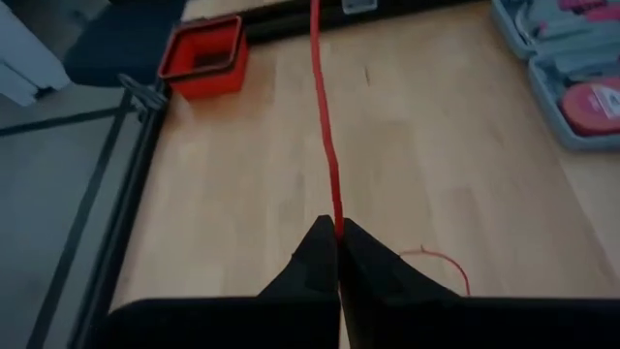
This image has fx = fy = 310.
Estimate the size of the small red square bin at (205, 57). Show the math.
Actual span ≈ 12.4 cm
Opposite edges: (161, 64), (247, 52)
Span in the image = sqrt((247 - 161)^2 + (64 - 52)^2) = 87 px
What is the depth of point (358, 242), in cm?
8.3
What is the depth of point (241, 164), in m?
0.393
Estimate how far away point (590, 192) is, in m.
0.287
